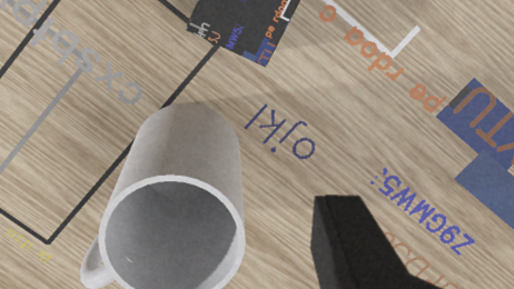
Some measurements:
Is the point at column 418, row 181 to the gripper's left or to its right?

right

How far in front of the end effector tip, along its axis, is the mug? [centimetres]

approximately 22.5 cm

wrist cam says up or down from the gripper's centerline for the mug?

down

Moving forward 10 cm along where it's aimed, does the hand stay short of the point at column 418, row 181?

yep

